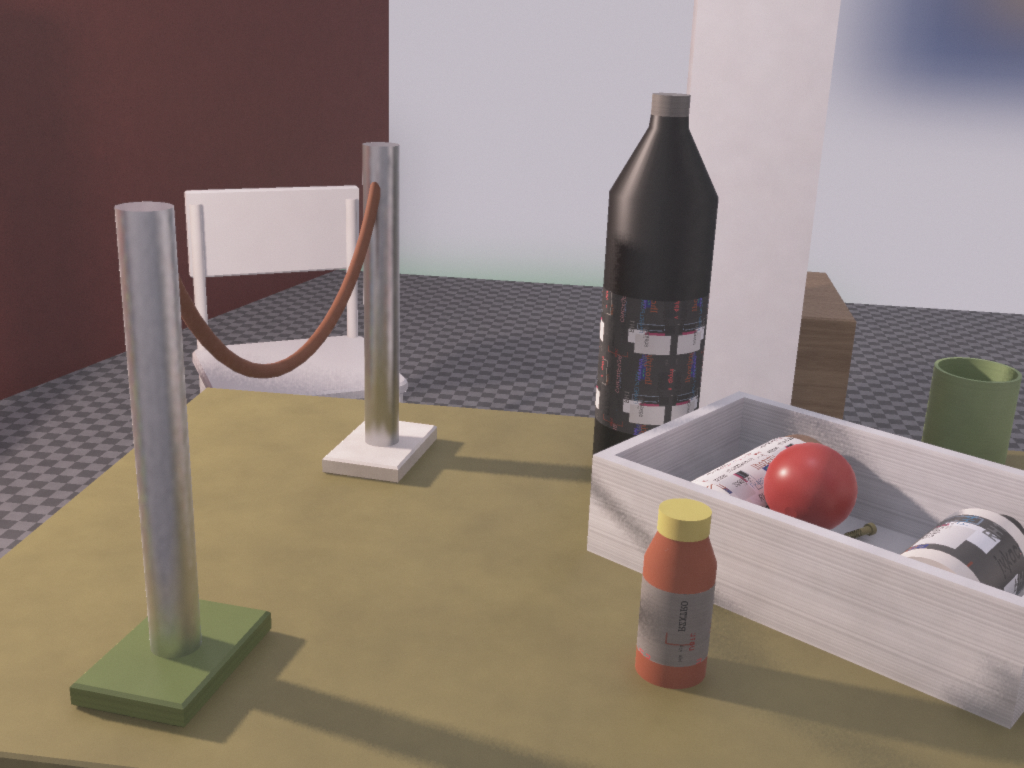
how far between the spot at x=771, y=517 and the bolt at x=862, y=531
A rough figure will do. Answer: about 170 millimeters
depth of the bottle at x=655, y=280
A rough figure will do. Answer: about 873 millimeters
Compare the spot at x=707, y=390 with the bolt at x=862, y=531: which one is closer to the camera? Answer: the bolt at x=862, y=531
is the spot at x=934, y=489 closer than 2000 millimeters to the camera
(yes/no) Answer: yes
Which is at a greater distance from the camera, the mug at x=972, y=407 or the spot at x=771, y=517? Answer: the mug at x=972, y=407
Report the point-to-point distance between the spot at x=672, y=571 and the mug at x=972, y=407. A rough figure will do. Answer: about 436 millimeters
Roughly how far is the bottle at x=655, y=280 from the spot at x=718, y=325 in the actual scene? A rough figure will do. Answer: about 1401 millimeters
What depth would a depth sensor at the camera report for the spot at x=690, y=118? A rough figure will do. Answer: about 2118 millimeters
